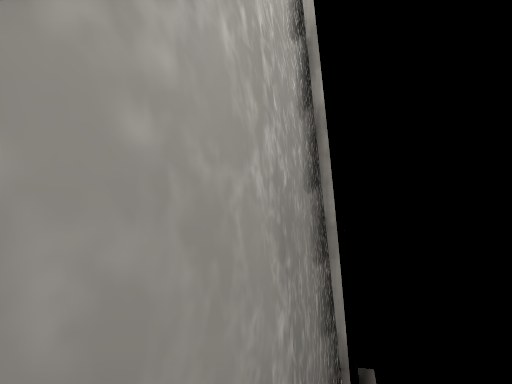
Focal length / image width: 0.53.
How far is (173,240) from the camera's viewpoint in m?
0.171

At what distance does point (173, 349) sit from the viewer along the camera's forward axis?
0.528 ft

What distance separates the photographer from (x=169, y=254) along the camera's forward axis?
0.166 m

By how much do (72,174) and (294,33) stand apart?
3.323 ft

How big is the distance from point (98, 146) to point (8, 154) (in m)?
0.036

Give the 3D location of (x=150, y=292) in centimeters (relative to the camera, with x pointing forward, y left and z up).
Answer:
(14.7, 5.6, -5.3)

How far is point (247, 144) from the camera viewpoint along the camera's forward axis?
0.331m

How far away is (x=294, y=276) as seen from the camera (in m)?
0.539

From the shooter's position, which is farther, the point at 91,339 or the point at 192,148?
the point at 192,148

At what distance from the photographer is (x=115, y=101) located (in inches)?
5.34

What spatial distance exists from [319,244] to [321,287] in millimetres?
166

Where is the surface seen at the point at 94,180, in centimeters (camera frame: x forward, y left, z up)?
(12.0, 6.9, 0.5)

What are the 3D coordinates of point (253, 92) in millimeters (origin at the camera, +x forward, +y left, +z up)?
(378, 3, 135)

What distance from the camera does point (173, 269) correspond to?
0.168m

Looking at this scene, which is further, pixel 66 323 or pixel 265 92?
pixel 265 92

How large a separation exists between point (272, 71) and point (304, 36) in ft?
3.414

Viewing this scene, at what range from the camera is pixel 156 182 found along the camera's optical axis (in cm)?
16.0

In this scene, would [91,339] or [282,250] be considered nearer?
[91,339]

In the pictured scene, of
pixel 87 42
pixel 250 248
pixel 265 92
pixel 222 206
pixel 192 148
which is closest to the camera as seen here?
pixel 87 42

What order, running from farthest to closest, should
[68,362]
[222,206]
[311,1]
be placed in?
1. [311,1]
2. [222,206]
3. [68,362]

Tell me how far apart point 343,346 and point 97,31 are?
76.39 inches

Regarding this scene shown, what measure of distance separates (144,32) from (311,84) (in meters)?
1.505

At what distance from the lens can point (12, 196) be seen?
89mm
